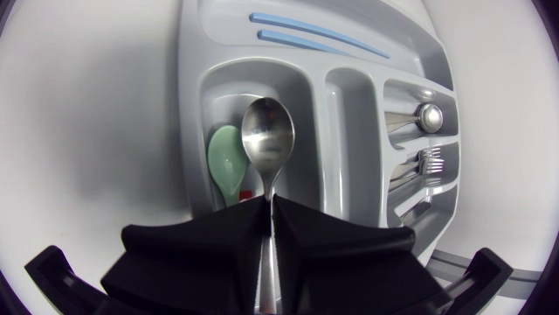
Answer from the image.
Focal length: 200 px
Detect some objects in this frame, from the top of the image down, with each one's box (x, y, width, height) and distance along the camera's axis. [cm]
1. gray cutlery tray: [179, 0, 281, 263]; 14.6 cm
2. green spoon: [207, 125, 40, 81]; 11.2 cm
3. metal fork: [391, 147, 53, 32]; 22.4 cm
4. red object: [238, 191, 14, 9]; 12.2 cm

